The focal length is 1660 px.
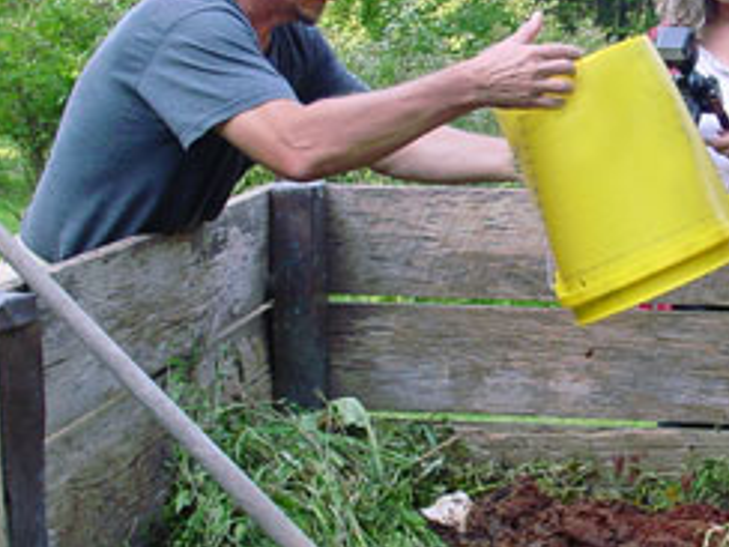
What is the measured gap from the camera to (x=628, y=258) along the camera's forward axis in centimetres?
273

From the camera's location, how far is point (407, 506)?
11.3ft

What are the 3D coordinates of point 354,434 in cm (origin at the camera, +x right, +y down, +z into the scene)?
(-2, 36, 370)

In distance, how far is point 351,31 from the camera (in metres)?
14.0

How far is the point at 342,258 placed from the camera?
397 cm

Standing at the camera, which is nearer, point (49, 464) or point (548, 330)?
point (49, 464)

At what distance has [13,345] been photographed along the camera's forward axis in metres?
2.28

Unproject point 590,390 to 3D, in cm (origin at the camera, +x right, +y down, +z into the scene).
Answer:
(53, 27, 387)

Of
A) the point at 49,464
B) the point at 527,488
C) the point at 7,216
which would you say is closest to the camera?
the point at 49,464

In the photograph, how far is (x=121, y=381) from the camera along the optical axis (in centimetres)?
261

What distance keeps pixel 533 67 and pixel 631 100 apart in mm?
182

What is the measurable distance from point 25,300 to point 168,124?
0.66 m

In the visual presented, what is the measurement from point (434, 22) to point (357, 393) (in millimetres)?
7614

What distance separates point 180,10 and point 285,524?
0.97 metres

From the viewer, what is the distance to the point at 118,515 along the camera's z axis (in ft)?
9.00

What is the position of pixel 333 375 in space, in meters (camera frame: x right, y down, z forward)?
(-0.07, 0.24, 3.98)

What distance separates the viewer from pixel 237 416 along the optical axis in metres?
3.32

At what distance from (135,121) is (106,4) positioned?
29.5 ft

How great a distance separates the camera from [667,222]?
8.91 feet

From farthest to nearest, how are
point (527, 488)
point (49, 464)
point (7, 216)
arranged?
point (7, 216) > point (527, 488) > point (49, 464)

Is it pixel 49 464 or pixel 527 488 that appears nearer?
pixel 49 464

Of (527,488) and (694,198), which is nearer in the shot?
(694,198)
